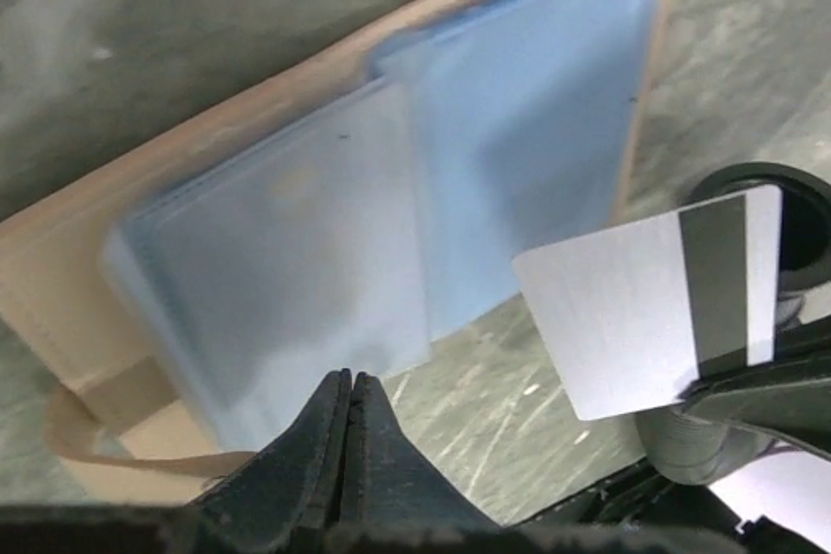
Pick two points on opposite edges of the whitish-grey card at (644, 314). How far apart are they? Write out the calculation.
Physical size ~ 5.4 cm
Opposite edges: (545, 343), (775, 277)
Size in the image = sqrt((775 - 545)**2 + (343 - 277)**2) = 239 px
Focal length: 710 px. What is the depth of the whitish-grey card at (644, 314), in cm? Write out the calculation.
Distance from the camera = focal length * physical size / size in the image = 710 * 5.4 / 239 = 16.0 cm
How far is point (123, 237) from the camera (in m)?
0.115
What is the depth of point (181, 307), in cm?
13.1
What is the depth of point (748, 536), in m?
0.512
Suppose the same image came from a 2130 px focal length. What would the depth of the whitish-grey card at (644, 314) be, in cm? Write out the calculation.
Distance from the camera = focal length * physical size / size in the image = 2130 * 5.4 / 239 = 48.1 cm
